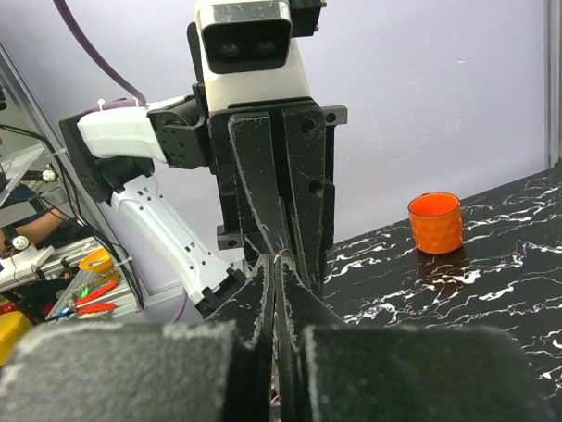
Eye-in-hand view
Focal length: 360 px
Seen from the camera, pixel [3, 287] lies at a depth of 120.5 cm.
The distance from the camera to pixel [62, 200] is 73.5 cm.
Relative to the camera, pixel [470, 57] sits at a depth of 74.2 cm.
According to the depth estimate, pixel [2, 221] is 72.6 cm from the camera.
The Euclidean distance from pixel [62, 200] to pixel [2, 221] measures 12.8 cm.
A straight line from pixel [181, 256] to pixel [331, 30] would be 51.1 cm long.
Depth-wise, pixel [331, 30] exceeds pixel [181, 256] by 19.4 cm.
